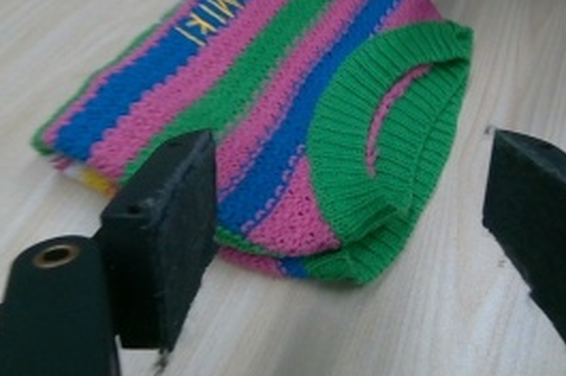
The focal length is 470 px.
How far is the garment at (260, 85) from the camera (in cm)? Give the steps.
Actual span ≈ 13.2 cm
Opposite edges: (151, 26), (436, 181)
Span in the image = √((436 − 151)² + (181 − 26)²) = 324 px
Distance = focal length × actual span / span in the image = 470 × 13.2 / 324 = 19.1 cm
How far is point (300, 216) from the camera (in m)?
0.159
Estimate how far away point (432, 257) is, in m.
0.172
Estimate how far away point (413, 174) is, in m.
0.182
